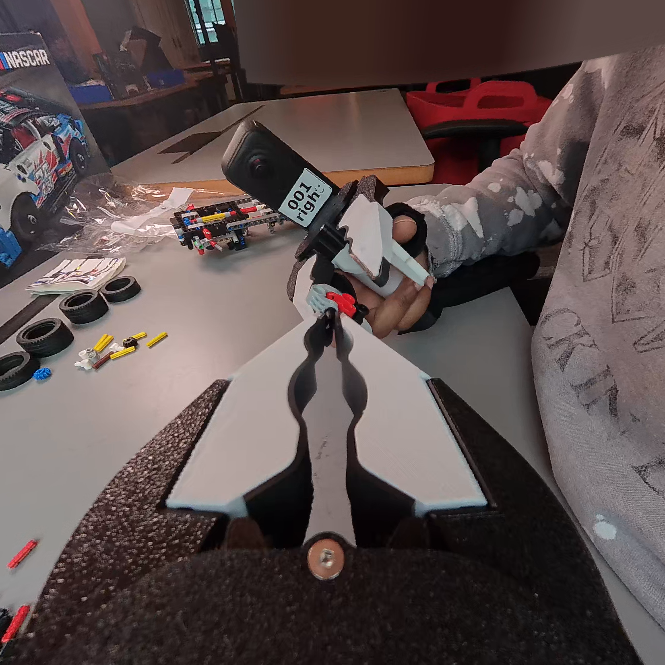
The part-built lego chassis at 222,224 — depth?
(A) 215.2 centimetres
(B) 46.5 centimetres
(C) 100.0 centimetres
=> B
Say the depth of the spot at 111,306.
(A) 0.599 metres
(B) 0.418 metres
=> B
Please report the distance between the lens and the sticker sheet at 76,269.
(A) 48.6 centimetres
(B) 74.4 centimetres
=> A
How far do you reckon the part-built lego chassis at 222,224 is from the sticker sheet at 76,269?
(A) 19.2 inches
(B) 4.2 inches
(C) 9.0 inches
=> C
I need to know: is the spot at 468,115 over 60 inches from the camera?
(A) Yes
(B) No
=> B
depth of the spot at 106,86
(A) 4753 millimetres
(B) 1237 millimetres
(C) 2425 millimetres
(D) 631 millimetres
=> C
